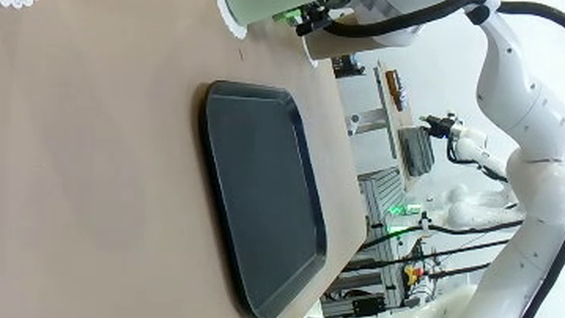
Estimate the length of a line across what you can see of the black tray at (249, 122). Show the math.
Actual span ≈ 26.7 cm
Edge pixels: (241, 84), (290, 301)
Span in pixels = sqrt((290 - 241)^2 + (301 - 84)^2) = 222 px
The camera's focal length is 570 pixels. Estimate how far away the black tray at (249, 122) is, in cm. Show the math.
Depth = focal length * actual span / span in pixels = 570 * 26.7 / 222 = 68.6 cm
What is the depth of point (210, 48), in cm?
63.1
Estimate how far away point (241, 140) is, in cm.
65.6
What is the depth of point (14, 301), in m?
0.29
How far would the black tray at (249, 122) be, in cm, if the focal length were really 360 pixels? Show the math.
Depth = focal length * actual span / span in pixels = 360 * 26.7 / 222 = 43.3 cm
